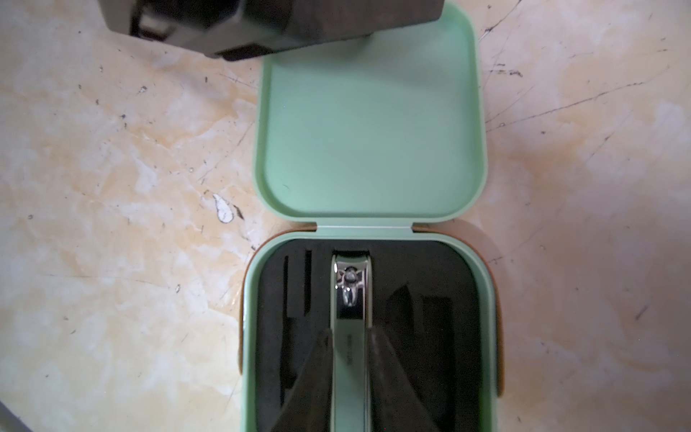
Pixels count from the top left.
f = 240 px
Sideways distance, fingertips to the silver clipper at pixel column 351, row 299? 2mm to the right
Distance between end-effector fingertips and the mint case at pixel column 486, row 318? 66mm
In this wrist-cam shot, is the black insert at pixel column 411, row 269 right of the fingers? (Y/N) Y
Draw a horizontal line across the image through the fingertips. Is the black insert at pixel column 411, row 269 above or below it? above
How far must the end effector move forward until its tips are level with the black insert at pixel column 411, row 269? 28mm
